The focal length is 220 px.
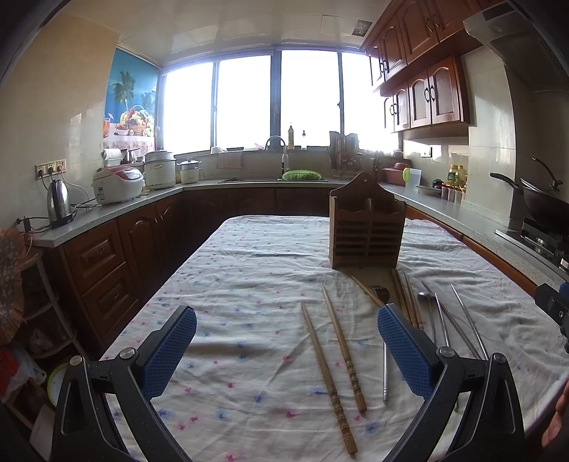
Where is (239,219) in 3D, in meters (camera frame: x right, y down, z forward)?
(-0.168, -0.083, 0.741)

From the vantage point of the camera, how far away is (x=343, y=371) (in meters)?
0.199

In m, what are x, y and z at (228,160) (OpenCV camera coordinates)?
(-0.556, -0.775, 1.885)

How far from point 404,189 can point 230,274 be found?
136.0 centimetres

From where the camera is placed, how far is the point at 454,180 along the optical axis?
1.076 metres

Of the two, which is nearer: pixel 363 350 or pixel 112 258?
pixel 363 350

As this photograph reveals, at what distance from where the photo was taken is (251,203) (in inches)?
58.61

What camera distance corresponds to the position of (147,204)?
3.483 ft

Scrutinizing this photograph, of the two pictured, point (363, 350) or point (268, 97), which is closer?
point (363, 350)

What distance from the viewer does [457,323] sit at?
9.36 inches

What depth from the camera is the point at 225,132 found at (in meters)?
1.984

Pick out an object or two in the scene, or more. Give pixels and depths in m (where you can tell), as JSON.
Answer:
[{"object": "kettle", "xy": [59, 202]}, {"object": "slatted wooden utensil holder", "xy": [366, 227], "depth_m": 0.390}, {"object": "cloth-covered table", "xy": [248, 269], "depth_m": 0.410}, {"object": "green basket", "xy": [301, 174], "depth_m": 1.513}]

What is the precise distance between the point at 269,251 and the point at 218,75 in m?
2.306

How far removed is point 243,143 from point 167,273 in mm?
1453

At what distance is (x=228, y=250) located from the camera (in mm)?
491

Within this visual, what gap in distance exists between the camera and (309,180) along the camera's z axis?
1493 mm

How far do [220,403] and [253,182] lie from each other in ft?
4.637

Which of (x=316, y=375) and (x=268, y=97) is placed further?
(x=268, y=97)
